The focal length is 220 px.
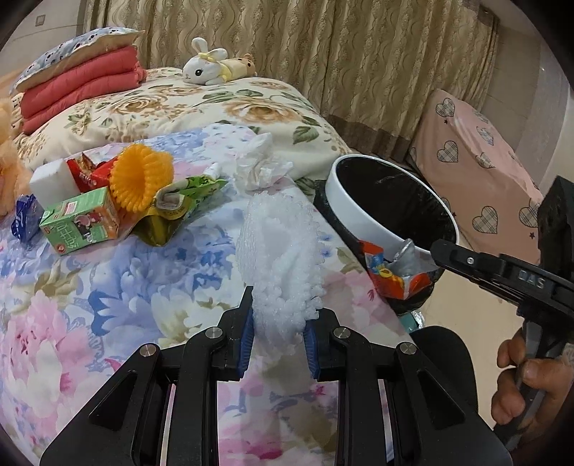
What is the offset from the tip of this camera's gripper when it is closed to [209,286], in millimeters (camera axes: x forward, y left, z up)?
(37, 53, -5)

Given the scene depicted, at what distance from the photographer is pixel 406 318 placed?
395mm

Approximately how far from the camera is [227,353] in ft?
0.23

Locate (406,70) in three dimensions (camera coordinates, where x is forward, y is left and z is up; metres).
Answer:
(1.077, -0.966, 1.228)

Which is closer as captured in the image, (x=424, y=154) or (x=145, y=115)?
(x=145, y=115)

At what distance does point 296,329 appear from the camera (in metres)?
0.08

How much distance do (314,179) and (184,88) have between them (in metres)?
0.51

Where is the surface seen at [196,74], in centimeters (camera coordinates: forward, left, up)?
(58.0, 27.5, 56.0)

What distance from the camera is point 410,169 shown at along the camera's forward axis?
1609mm

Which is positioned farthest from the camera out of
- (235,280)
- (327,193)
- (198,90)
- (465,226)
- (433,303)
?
(465,226)

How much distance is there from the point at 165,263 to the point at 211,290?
0.05 m

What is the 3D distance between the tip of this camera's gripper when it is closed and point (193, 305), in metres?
0.07

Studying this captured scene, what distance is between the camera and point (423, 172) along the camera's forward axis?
4.775 ft

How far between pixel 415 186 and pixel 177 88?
699 millimetres

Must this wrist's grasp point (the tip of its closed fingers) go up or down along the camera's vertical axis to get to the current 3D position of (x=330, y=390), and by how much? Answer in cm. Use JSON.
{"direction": "down", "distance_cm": 7.3}

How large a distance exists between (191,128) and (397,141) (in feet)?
5.69

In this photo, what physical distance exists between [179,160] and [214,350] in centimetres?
29.5

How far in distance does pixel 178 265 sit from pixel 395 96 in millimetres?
1817

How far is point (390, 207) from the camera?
1.132ft

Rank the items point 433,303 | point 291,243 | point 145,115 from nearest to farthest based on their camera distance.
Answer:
point 291,243 → point 145,115 → point 433,303

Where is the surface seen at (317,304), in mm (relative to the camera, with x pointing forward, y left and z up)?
(93, -18, -30)

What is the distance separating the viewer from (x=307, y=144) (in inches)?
17.63

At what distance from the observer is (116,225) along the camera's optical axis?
0.581 ft

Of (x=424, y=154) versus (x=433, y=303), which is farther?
(x=424, y=154)

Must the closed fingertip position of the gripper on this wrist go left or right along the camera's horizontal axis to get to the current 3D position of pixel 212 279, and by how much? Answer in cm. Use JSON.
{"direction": "left", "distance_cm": 5.1}

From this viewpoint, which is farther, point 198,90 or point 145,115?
point 198,90

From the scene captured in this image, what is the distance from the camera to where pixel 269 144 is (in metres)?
0.24
